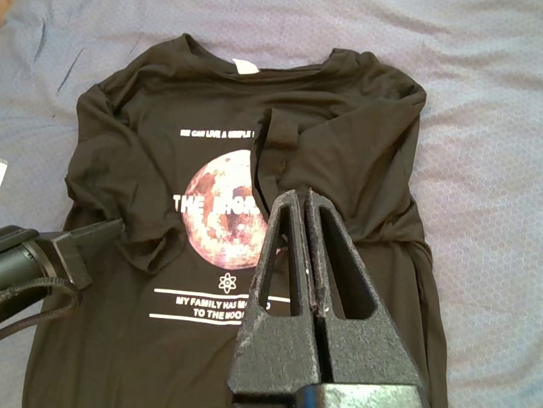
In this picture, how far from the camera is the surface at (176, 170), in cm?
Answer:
Roughly 43.4 centimeters.
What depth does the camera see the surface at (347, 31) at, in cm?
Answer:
Roughly 46.6 centimeters.
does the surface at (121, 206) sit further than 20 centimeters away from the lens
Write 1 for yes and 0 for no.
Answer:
1
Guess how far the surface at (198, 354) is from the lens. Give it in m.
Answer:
Roughly 0.372 meters.
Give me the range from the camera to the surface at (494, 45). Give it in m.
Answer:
Roughly 0.436 meters.
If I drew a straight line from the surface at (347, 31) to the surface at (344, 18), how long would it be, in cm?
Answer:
Roughly 2.1 centimeters.
